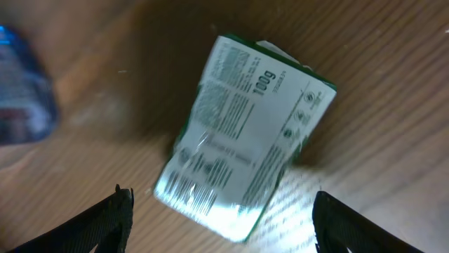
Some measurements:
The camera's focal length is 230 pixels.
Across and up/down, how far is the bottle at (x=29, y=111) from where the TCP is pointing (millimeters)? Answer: left by 112, up by 25
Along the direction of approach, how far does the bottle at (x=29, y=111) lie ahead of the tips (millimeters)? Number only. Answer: 49
